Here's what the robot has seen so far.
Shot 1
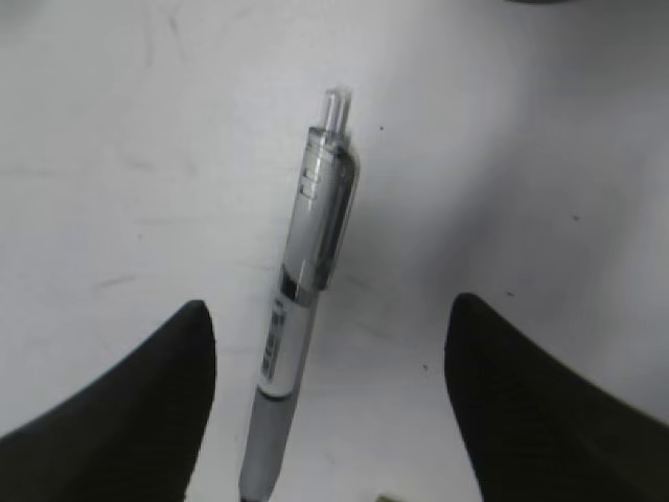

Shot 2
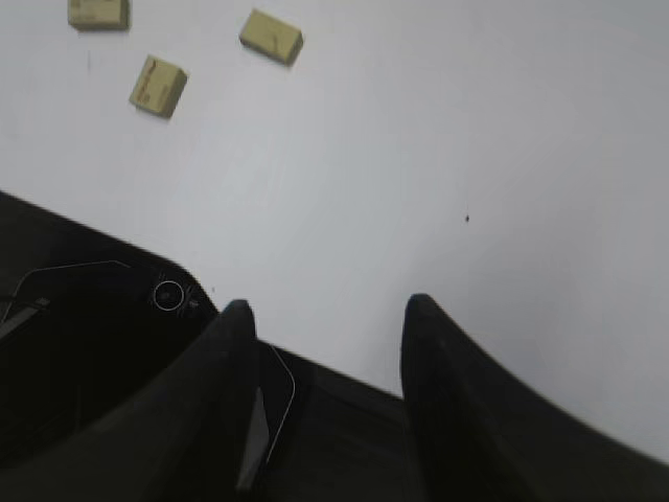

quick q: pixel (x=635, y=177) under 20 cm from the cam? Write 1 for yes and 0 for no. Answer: 0
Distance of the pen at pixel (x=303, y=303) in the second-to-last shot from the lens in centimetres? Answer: 15.9 cm or so.
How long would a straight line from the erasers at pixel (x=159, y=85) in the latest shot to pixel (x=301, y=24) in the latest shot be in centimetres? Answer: About 9.1 cm, straight-line.
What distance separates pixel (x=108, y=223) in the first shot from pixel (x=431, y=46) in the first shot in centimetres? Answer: It comes to 11.6 cm.
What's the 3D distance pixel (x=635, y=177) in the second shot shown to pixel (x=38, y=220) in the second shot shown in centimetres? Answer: It comes to 100.8 cm.
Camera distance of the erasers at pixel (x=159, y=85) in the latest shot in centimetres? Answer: That's 29.7 cm.
